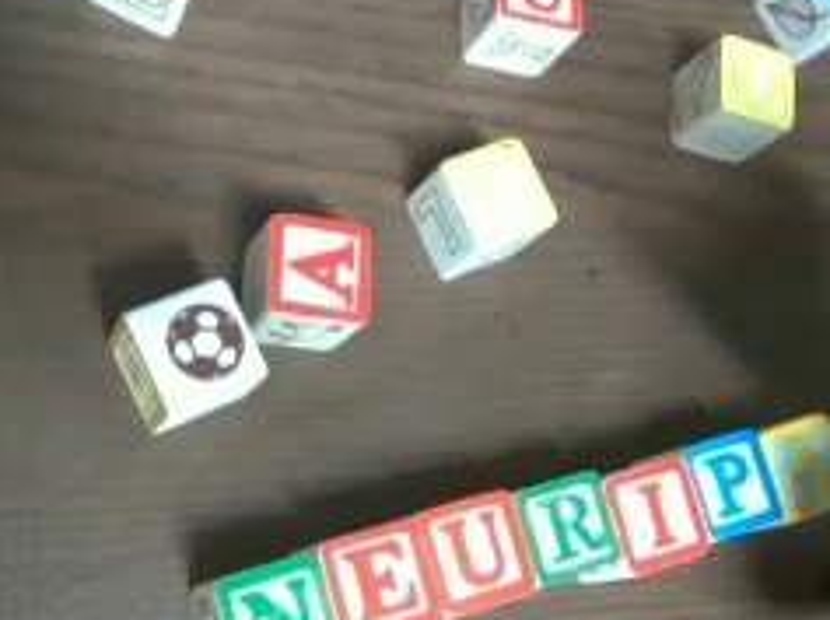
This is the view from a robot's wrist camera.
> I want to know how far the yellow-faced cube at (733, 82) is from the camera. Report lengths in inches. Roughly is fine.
15 inches
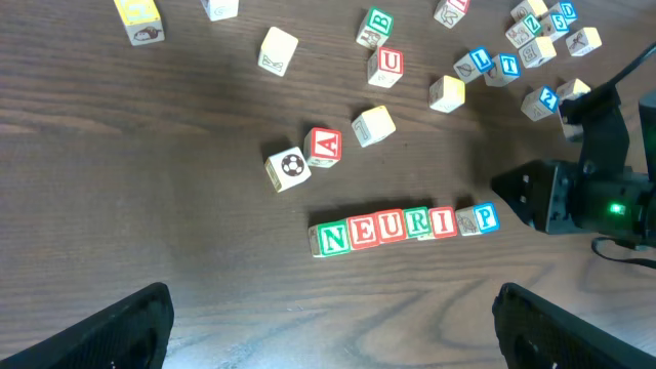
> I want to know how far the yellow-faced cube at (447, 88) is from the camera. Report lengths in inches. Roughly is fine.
15 inches
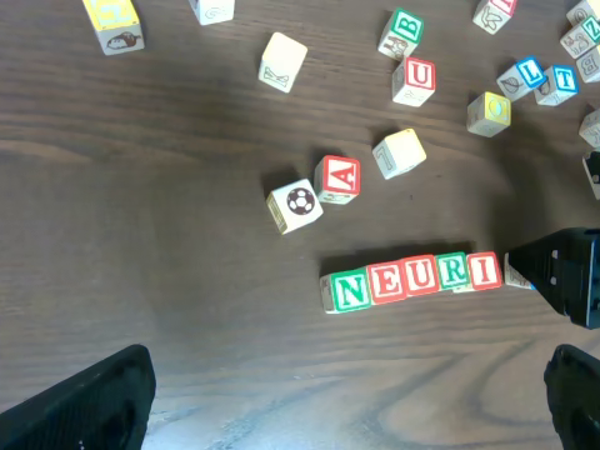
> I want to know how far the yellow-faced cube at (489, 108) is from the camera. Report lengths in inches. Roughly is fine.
15 inches
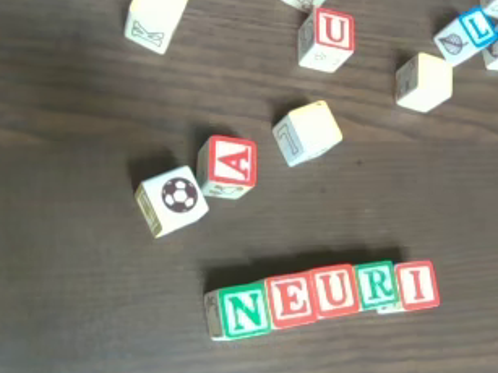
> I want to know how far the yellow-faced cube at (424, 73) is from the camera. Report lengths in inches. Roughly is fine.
15 inches
